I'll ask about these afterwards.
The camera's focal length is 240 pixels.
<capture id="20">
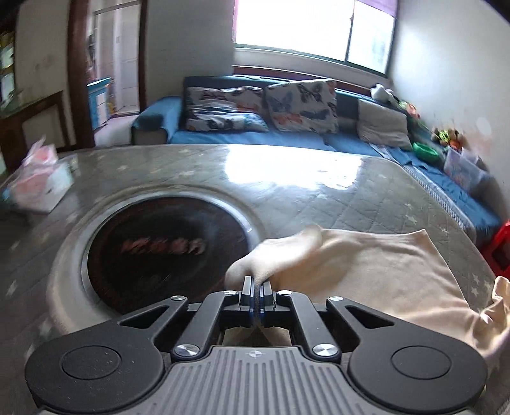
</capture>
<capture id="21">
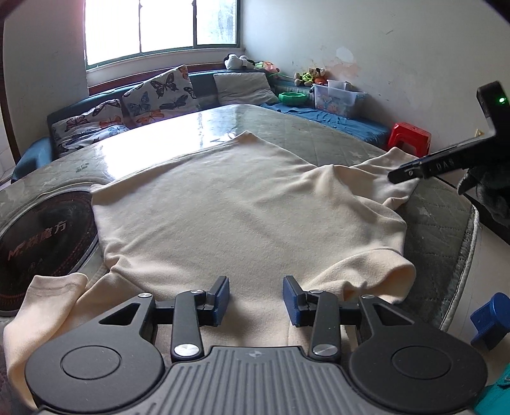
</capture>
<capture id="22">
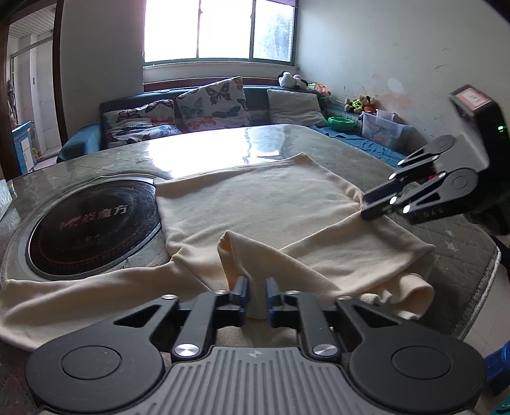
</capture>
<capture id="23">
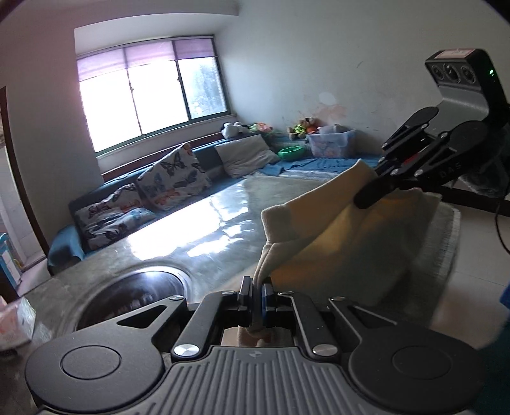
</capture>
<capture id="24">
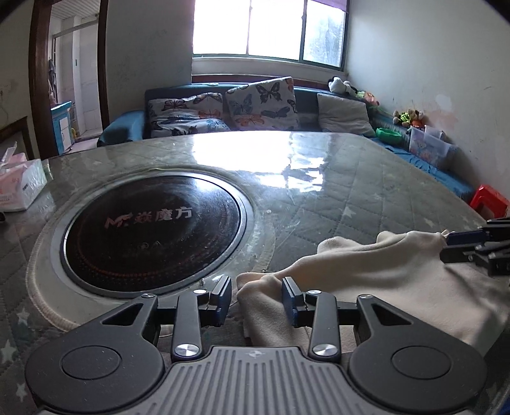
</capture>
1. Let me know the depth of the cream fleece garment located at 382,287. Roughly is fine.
0.17 m
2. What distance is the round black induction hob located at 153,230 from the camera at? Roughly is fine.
0.25 m
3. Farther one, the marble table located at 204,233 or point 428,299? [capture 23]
The marble table located at 204,233
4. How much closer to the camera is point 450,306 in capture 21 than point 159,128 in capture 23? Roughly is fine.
2.51 m
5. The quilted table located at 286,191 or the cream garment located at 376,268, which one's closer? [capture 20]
The cream garment
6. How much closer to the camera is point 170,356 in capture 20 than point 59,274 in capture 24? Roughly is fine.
0.12 m
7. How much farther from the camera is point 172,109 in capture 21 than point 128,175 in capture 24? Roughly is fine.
1.35 m
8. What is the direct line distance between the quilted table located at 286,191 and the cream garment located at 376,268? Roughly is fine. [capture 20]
0.21 m
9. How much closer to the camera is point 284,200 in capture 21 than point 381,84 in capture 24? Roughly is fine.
1.82 m
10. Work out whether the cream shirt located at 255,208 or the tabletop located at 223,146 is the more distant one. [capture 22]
The tabletop
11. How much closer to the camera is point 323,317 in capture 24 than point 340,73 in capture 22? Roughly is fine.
2.07 m
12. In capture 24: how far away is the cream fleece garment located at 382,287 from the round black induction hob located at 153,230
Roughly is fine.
0.24 m
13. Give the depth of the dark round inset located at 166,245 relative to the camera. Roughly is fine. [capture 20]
0.29 m
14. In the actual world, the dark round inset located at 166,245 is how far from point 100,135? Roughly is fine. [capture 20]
2.94 m
